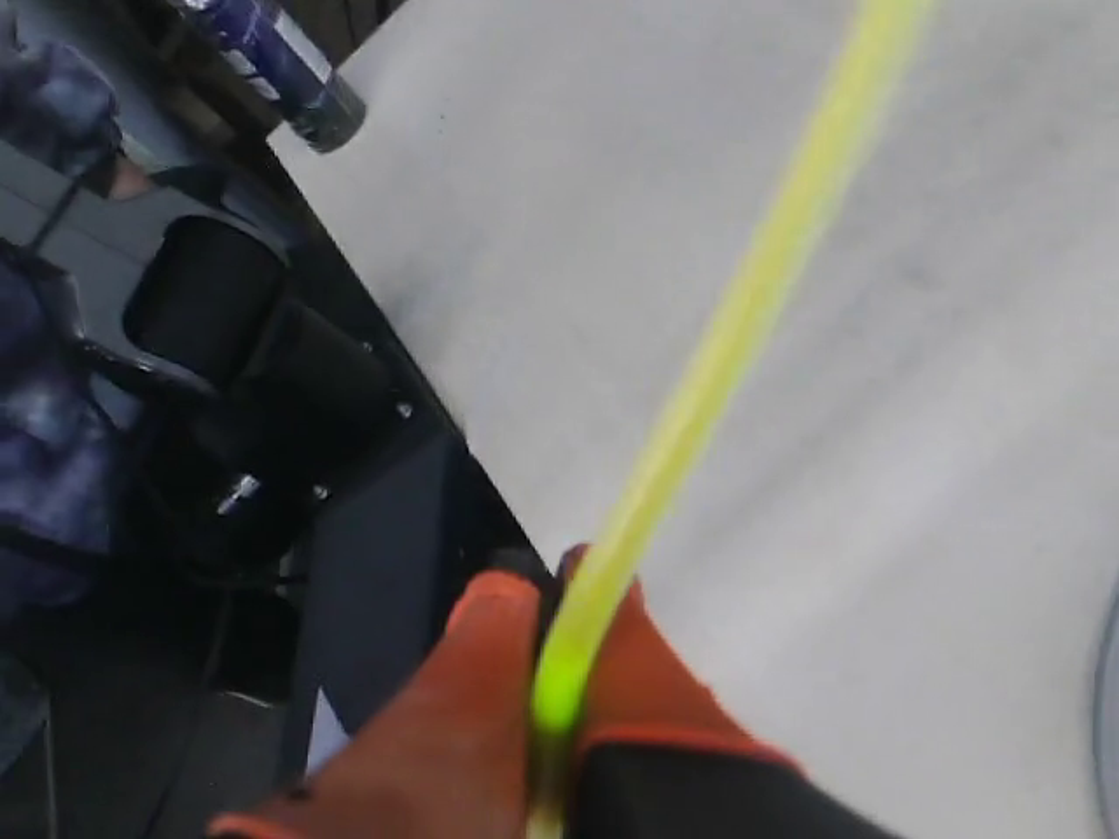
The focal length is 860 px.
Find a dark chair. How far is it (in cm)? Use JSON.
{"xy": [229, 366], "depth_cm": 45.4}
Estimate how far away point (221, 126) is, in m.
1.807
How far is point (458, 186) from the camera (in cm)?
66.8
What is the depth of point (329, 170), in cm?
79.3
